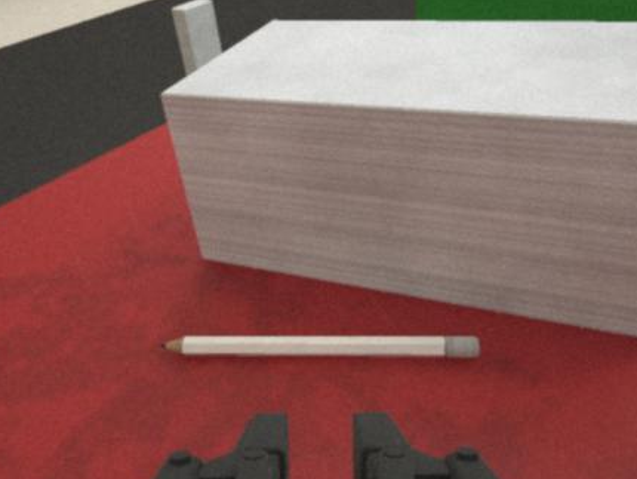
The direct distance between the box at x=471, y=162 and the pencil at x=326, y=346 works out to 90 millimetres.
The direct distance between the spot at pixel x=501, y=396 and the spot at pixel x=621, y=189 works out to 84 millimetres.
The direct distance between the spot at pixel x=209, y=260 and the spot at pixel x=467, y=80 works out to 153 millimetres.
The direct distance between the spot at pixel x=619, y=430 and the spot at pixel x=531, y=251 works out to 68 millimetres.
